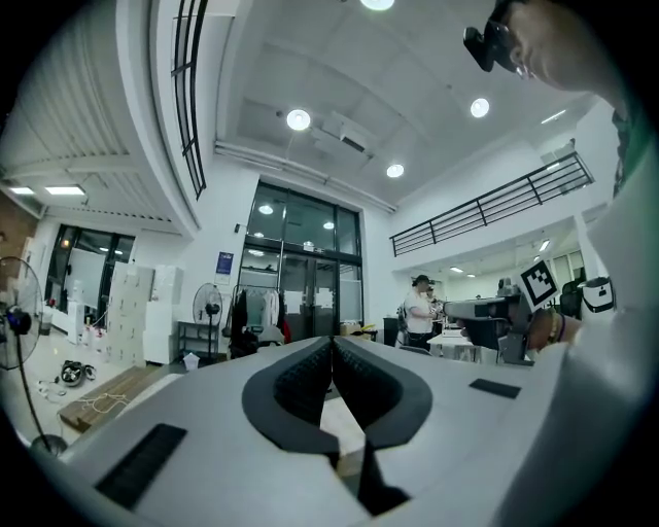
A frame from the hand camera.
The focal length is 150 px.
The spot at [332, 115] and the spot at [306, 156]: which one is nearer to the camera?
spot at [332, 115]
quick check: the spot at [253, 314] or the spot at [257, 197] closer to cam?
spot at [253, 314]
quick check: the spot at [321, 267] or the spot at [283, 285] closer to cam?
spot at [283, 285]
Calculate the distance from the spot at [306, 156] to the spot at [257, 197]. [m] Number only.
2.07
